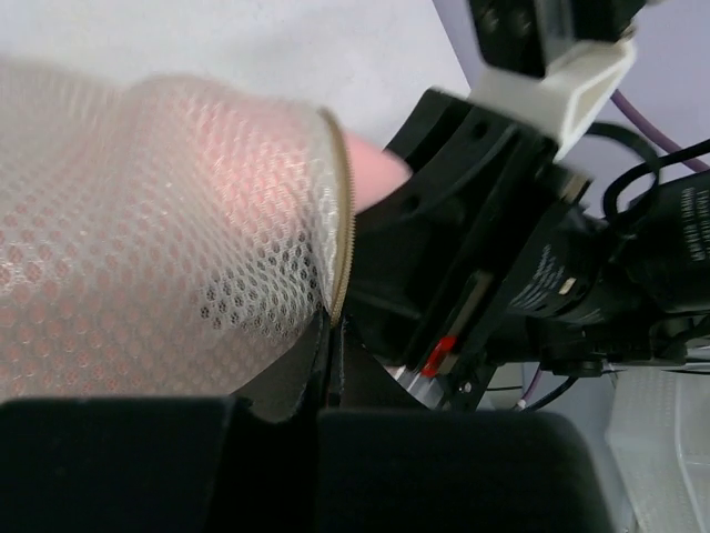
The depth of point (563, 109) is 0.146 meters.
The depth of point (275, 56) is 0.358 meters.
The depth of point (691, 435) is 0.826 meters.
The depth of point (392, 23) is 0.486 meters.
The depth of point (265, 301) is 0.151 meters.
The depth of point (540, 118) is 0.152 meters.
